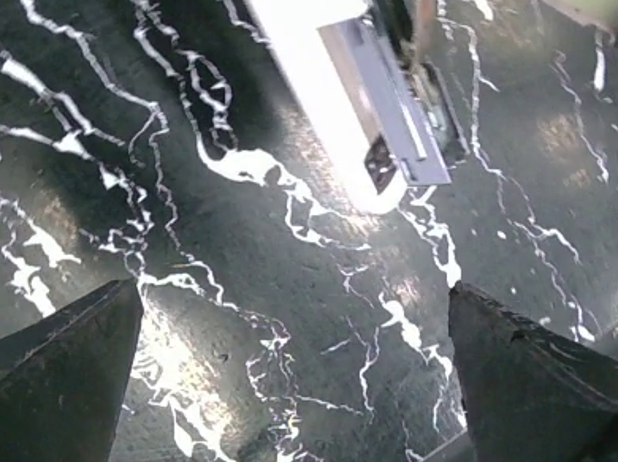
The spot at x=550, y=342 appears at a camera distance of 10.6 centimeters.
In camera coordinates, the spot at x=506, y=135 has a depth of 29.1 centimeters.
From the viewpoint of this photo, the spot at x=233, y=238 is 26.7 centimeters away.
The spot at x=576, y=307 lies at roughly 32.1 centimeters from the camera.
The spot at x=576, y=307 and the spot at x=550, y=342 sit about 23.6 centimeters from each other.
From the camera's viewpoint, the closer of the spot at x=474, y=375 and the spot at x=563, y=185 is the spot at x=474, y=375.
